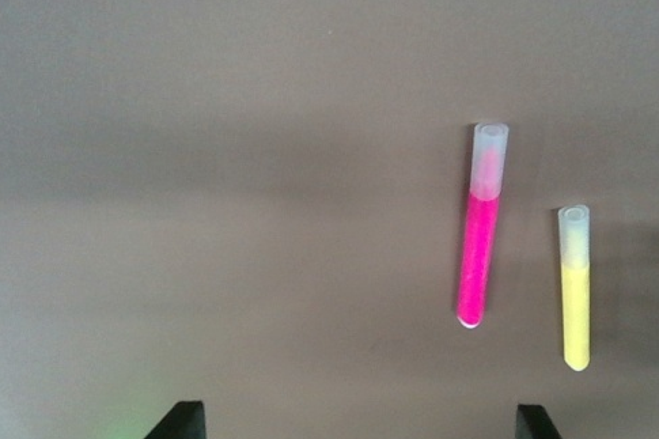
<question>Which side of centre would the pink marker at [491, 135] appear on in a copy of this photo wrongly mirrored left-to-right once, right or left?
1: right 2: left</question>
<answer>2</answer>
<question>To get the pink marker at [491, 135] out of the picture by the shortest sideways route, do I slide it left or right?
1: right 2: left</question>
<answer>1</answer>
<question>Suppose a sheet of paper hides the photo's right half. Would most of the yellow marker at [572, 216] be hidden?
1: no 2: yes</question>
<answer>2</answer>
